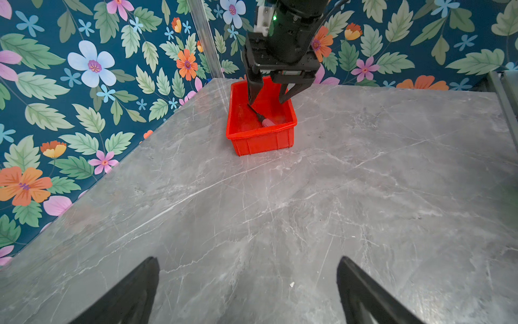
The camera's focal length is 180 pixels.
* **distance from fingertips to the bin @ x=263, y=142:** 27.1 centimeters
